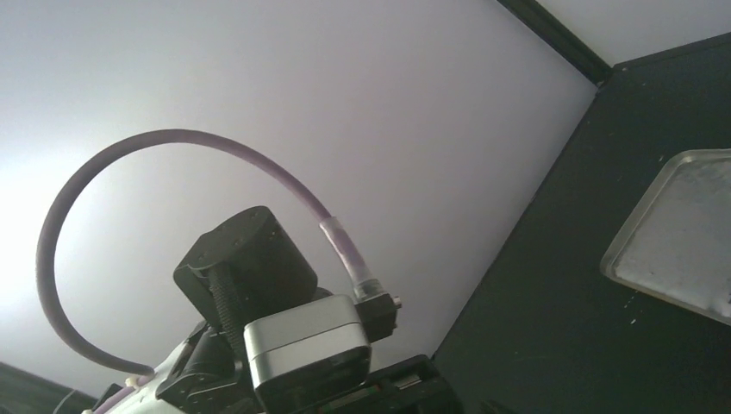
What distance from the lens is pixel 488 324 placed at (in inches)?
23.83

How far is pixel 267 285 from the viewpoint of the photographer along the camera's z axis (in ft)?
0.68

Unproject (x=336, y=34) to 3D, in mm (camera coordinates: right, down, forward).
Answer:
(-43, -298, 640)

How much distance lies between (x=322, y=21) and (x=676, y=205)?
57.2 centimetres

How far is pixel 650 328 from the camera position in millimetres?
388

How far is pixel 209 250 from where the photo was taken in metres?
0.22

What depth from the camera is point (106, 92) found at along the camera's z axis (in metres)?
0.59

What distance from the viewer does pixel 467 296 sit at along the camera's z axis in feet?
2.48

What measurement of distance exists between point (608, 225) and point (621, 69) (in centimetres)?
34.2

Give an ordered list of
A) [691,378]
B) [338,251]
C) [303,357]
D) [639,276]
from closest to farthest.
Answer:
[303,357] < [338,251] < [691,378] < [639,276]

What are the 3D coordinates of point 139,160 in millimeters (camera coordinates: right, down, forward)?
(-365, -78, 609)

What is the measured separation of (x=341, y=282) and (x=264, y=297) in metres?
0.50

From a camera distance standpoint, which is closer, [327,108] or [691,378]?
[691,378]

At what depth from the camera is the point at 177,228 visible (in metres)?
0.64

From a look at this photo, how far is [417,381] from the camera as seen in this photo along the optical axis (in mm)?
180

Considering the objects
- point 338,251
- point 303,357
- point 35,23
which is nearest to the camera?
point 303,357

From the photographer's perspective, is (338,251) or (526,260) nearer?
(338,251)

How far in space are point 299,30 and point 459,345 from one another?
1.970 feet

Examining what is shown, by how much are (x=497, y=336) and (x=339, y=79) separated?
1.630ft

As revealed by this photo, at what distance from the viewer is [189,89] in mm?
610

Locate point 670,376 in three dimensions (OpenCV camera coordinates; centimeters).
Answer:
(29.3, 16.0, 35.1)

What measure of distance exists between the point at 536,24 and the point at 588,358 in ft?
1.90

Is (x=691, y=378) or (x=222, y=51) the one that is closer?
(x=691, y=378)
